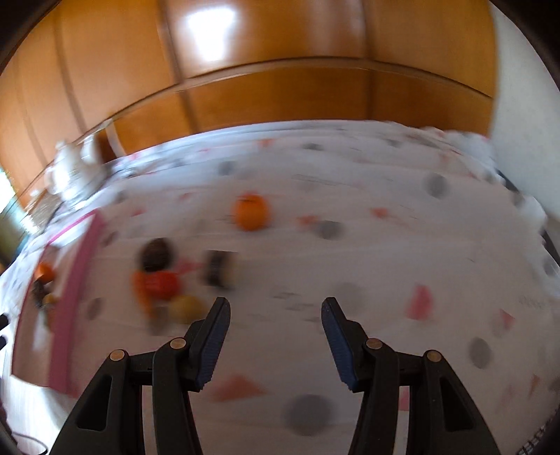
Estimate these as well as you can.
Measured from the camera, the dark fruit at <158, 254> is 7.6 in away.
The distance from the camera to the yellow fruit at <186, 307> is 5.9 in.
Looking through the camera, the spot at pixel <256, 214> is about 8.2 in away.
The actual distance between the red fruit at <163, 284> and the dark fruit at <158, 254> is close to 1.6 in.
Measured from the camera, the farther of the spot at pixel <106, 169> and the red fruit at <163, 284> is the spot at pixel <106, 169>.
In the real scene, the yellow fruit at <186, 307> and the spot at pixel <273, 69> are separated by 16.4 in, point to point.
